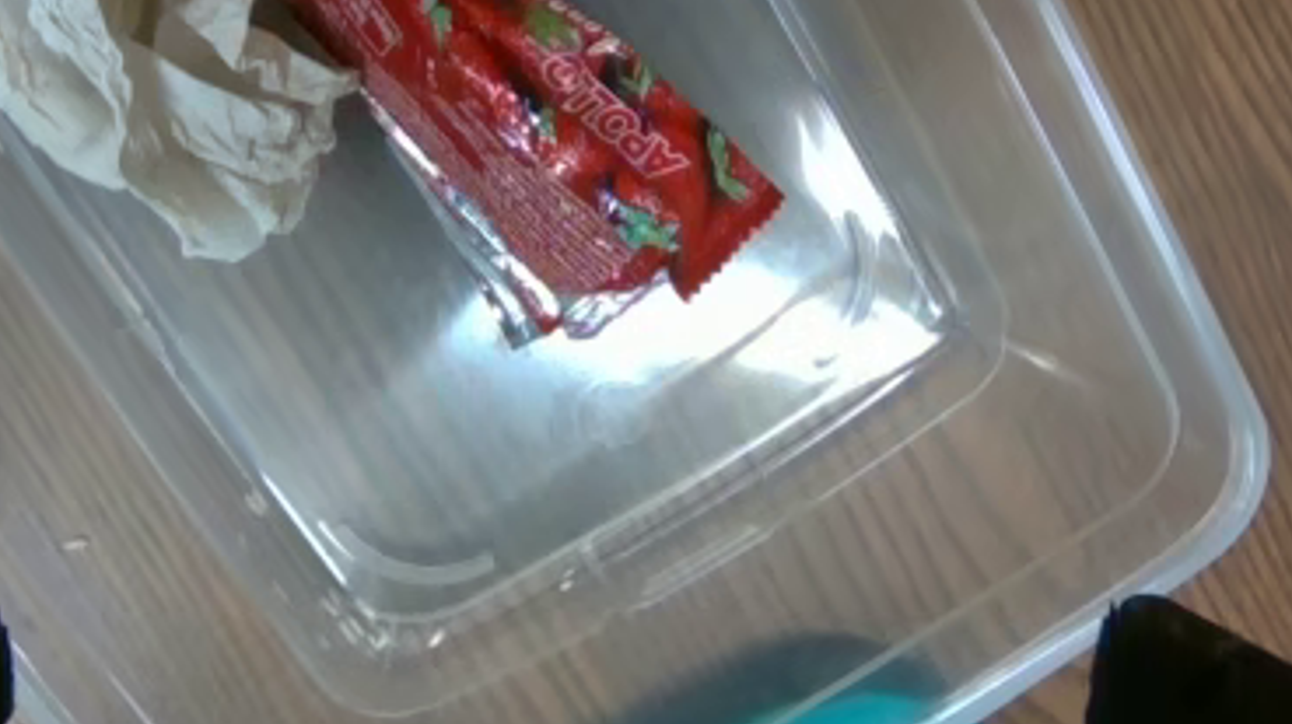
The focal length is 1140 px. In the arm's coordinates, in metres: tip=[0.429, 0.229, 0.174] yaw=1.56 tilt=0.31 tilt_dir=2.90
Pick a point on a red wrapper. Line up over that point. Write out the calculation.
Red wrapper: at (600, 197)
Going straight down, the gripper lands at: (500, 282)
Gap right in the image ≈ 0.019 m
Gap up in the image ≈ 0.020 m
Image right, in the arm's axes = (cos(yaw), sin(yaw)) = (cos(1.56), sin(1.56)) = (0.011, 1.000)
Image up, in the arm's axes = (-sin(yaw), cos(yaw)) = (-1.000, 0.011)
Move = gap right × image right + gap up × image up = 0.019 × (0.011, 1.000) + 0.020 × (-1.000, 0.011) = (-0.020, 0.019) m
Goal = tip + move = (0.429, 0.229) + (-0.020, 0.019) = (0.409, 0.248) m
Length of the move = √((-0.020)² + 0.019²) = 0.028 m
Already lined up (within 0.02 m)? 0.028 ≥ 0.02, so no
